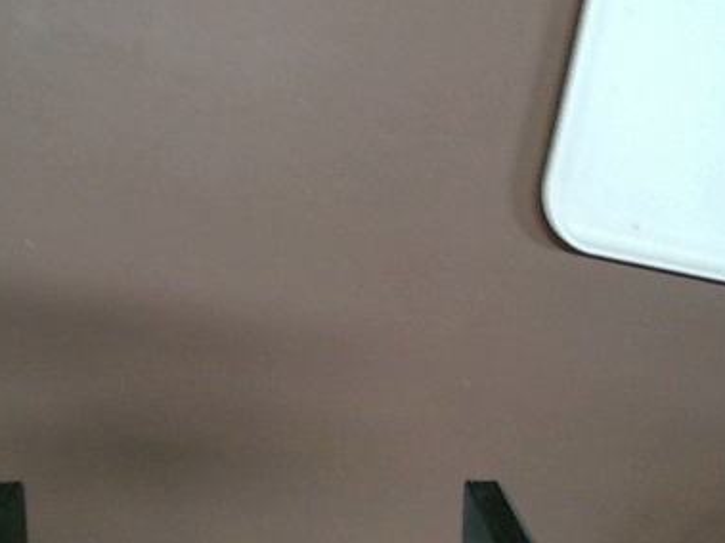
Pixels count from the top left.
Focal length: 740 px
the point at (140, 14) camera distance = 32.9 cm
the point at (666, 58) depth = 41.6 cm
depth to the point at (41, 540) = 35.3 cm
the point at (637, 454) camera distance = 45.4 cm
the point at (140, 524) distance from lens = 36.8 cm
camera-to-point at (609, 104) distance = 40.8 cm
the point at (595, 457) depth estimate = 44.5 cm
